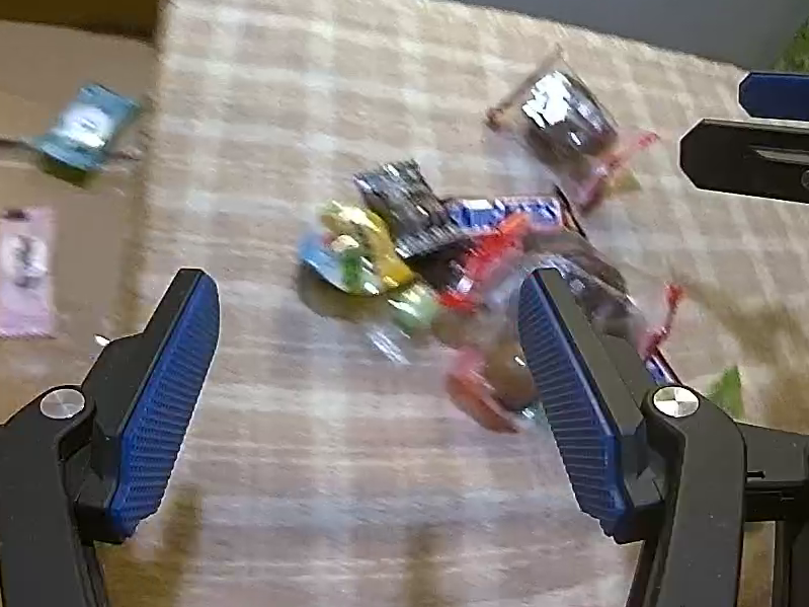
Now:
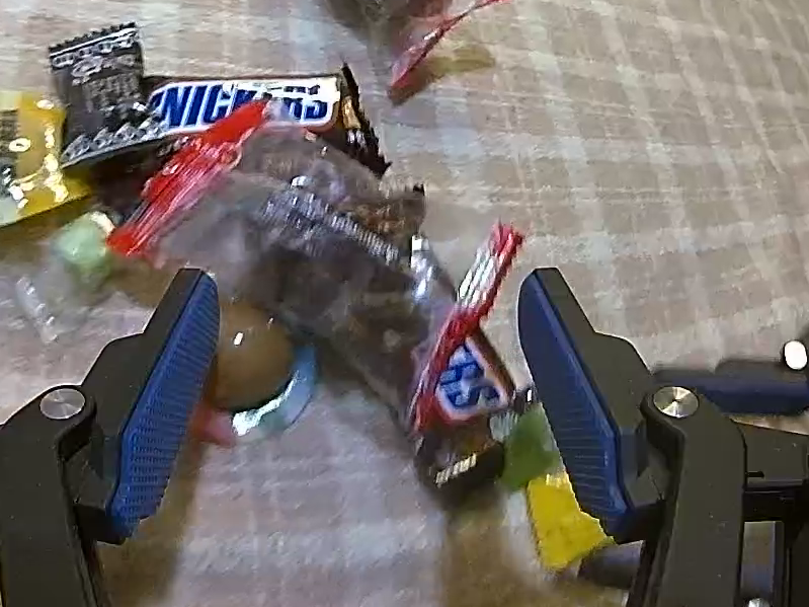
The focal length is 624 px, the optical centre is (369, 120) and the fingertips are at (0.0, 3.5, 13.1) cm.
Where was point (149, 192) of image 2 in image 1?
[467, 270]
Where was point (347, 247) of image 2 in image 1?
[597, 297]
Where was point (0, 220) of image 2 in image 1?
[367, 290]
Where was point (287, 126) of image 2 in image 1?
[540, 228]
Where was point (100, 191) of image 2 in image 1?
[420, 272]
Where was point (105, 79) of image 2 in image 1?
[417, 197]
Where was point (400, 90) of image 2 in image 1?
[585, 207]
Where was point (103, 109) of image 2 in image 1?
[421, 217]
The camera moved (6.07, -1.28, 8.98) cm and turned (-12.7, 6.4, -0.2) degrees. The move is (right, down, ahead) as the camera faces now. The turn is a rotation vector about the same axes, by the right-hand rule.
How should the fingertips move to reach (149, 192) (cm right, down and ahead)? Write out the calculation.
In image 1: (467, 270)
Lens distortion: small
With the camera's turn undone = (467, 270) rotated by (12.7, -6.4, 0.2) degrees = (394, 128)
Parallax in x = 394 - 149 = 245 px
Pixels from centre = 394 - 369 = 25 px
Depth = (focal length * move right - pixels from centre * move ahead) / parallax = (624 * 6.07 - 25 * 8.98) / 245 = (3787.68 - 224.5) / 245 = 3563.18 / 245 = 14.5 cm
Right of the camera: about -5.4 cm
Down from the camera: about 1.8 cm
From the fingertips = (right, down, depth) - fingertips = (-5.4, 1.8, 14.5) - (0.0, 3.5, 13.1) = (-5.4, -1.7, 1.4) cm
Between the fingers? no
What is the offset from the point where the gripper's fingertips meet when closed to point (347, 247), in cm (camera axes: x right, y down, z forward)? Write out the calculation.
In image 1: (597, 297)
Lens distortion: too large to triangulate
Depth: about 13.2 cm
Right of the camera = (x - centre x) * depth / focal length = (347 - 369) * 13.2 / 624 = -0.5 cm
Down from the camera = (y - centre y) * depth / focal length = (247 - 120) * 13.2 / 624 = 2.7 cm
From the fingertips = (right, down, depth) - fingertips = (-0.5, 2.7, 13.2) - (0.0, 3.5, 13.1) = (-0.5, -0.8, 0.1) cm
Between the fingers? yes
